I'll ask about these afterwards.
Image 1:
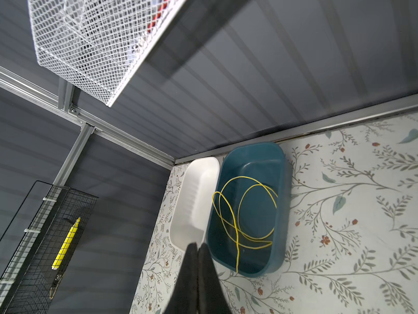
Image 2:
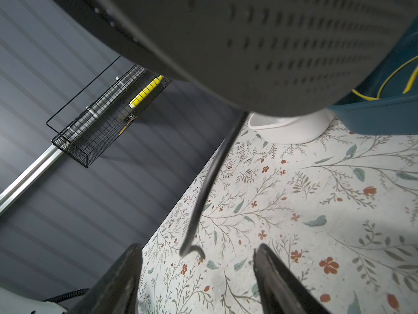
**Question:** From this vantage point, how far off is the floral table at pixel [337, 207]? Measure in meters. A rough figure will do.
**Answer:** About 0.23 metres.

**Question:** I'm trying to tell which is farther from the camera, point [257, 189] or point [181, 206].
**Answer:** Point [181, 206].

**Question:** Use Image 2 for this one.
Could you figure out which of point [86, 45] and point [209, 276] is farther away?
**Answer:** Point [86, 45].

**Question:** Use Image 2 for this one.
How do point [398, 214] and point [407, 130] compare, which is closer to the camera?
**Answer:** Point [398, 214].

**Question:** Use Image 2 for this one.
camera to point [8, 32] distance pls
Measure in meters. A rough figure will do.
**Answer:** About 0.43 metres.

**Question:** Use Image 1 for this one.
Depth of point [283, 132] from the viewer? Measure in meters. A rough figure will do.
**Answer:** About 0.46 metres.

